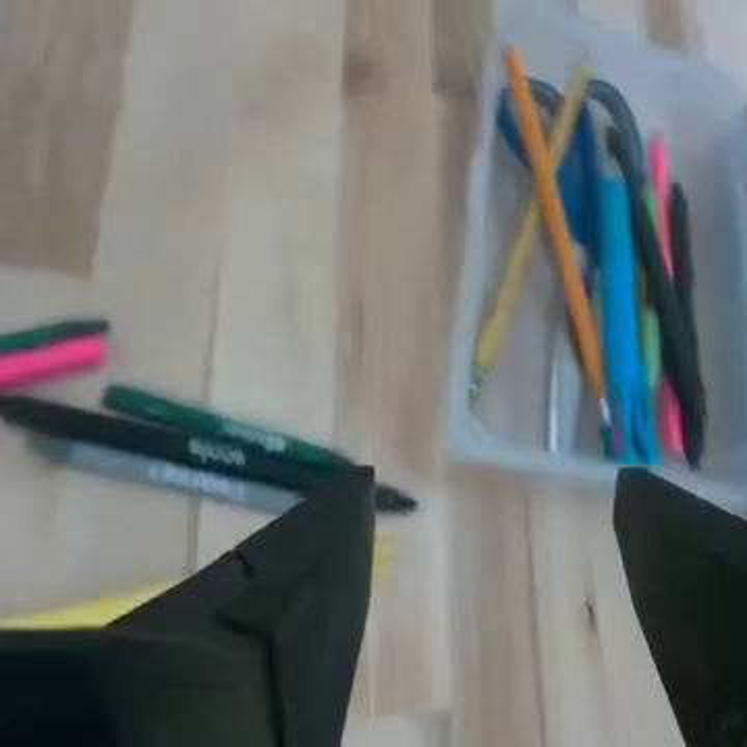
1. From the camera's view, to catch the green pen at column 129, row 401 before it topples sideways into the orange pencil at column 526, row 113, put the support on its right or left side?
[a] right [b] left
a
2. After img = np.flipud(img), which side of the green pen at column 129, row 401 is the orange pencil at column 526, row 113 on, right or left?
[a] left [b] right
b
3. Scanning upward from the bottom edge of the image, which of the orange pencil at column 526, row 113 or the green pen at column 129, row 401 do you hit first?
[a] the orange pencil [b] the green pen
b
